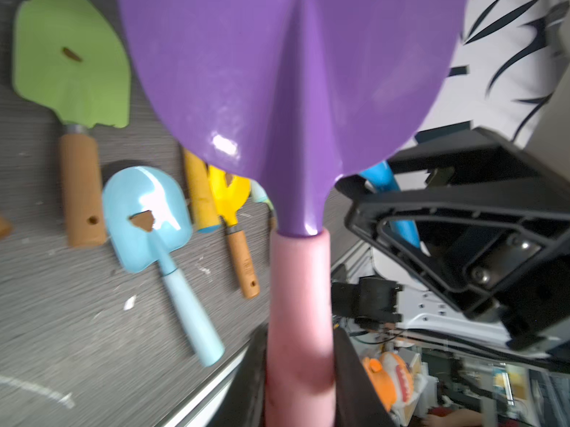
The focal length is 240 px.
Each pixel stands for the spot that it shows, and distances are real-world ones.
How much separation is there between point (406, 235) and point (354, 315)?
37.0 cm

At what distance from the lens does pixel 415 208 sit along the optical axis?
3.99 inches

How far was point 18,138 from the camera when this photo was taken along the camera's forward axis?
0.584 feet

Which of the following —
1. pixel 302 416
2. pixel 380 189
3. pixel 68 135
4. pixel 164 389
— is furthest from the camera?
pixel 164 389

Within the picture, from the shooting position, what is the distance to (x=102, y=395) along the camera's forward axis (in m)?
0.212

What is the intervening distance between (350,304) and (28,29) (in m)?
0.497

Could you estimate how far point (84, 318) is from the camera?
20.4cm

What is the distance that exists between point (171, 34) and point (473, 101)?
712 mm

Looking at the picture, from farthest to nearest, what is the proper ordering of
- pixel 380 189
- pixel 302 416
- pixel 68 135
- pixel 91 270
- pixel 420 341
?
pixel 420 341 → pixel 91 270 → pixel 68 135 → pixel 380 189 → pixel 302 416

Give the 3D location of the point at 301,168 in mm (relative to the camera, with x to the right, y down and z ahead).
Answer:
(5, -11, 64)

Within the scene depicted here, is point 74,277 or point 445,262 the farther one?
point 74,277

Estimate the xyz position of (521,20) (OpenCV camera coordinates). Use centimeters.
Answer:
(49.3, -37.8, 47.3)

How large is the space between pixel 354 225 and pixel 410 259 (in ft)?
0.121

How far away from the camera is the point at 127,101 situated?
0.229m

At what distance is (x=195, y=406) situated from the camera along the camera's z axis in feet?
0.903

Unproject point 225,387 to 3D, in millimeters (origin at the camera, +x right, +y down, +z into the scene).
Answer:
(-72, 198, 306)

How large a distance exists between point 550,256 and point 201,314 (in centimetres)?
26.6

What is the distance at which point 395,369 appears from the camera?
656 millimetres

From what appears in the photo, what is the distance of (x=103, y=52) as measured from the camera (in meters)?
0.215

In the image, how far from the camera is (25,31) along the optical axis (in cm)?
17.6

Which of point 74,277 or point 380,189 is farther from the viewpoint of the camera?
point 74,277

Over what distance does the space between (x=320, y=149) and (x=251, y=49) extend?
0.089 ft

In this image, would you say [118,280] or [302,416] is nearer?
[302,416]
